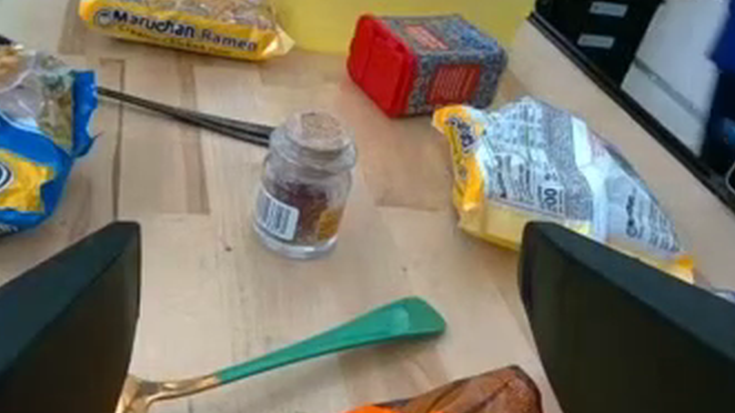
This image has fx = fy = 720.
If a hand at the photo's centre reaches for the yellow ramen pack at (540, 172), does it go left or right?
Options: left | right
right
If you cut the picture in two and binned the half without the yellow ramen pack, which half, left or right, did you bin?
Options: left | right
left
